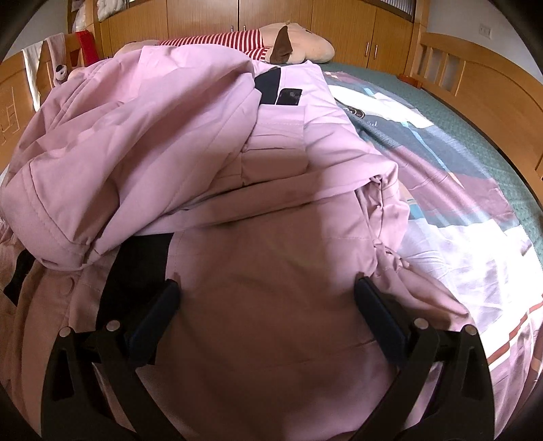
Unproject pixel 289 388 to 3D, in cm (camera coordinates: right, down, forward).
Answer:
(0.9, 7.8, 7.5)

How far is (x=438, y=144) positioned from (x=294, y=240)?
410mm

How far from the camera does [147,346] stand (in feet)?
0.201

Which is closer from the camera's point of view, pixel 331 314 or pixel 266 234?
pixel 331 314

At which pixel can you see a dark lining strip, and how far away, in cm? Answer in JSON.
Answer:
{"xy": [139, 265], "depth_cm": 11.1}

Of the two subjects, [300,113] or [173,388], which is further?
[300,113]

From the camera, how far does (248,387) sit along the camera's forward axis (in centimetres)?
7.6

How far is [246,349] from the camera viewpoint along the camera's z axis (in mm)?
88

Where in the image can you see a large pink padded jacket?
[190,135]

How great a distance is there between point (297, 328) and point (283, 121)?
0.153 meters

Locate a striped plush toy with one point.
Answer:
[271, 40]

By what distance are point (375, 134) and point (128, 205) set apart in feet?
0.907

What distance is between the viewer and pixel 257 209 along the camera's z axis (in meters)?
0.124

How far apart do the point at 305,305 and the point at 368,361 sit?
4.6 centimetres

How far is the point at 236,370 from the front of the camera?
0.267ft

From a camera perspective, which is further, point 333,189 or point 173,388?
point 333,189

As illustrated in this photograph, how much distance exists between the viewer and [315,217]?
122mm

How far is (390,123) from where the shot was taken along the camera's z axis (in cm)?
32.1

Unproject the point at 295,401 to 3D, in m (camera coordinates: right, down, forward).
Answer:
(0.012, 0.084, 0.070)

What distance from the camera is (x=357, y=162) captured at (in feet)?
0.379
